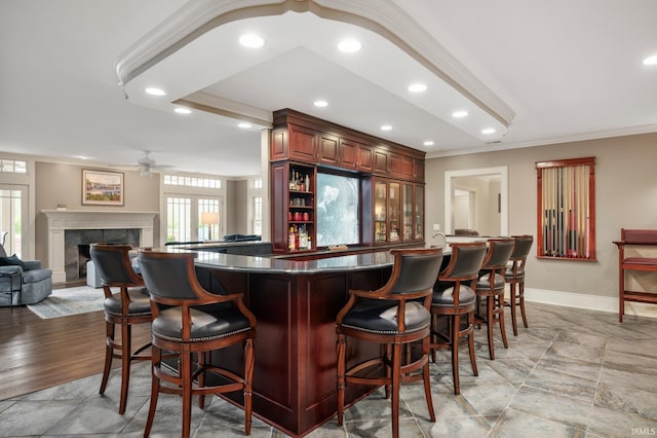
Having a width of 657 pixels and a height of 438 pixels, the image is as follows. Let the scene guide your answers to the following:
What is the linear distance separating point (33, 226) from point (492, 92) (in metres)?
8.28

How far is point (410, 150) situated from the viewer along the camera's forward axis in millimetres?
6453

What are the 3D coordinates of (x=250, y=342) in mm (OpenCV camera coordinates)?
(-437, 698, 2105)

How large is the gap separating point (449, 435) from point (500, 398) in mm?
688

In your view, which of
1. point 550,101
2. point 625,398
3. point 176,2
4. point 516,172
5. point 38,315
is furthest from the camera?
point 516,172

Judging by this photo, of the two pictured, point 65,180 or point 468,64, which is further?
point 65,180

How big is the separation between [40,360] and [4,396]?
0.77m

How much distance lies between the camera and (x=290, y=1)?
1.95m

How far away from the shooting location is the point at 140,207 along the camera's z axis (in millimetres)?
8805

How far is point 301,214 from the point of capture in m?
4.54

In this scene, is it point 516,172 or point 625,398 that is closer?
point 625,398

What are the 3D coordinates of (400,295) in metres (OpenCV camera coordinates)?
(0.39, 0.42, 2.03)

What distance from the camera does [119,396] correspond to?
2.67 m

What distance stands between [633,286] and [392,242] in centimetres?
330

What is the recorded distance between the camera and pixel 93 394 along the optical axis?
268cm

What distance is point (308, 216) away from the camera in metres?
4.63

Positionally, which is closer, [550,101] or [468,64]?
[468,64]

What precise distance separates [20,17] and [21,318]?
413 cm

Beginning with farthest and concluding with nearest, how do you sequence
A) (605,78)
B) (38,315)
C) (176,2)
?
(38,315) > (605,78) > (176,2)

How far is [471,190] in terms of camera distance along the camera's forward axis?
9.24m

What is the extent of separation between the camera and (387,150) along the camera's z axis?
589 centimetres

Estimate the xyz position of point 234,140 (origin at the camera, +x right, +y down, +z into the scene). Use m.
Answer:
(-1.46, -1.22, 5.80)

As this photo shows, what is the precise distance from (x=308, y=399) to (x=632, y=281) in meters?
5.14
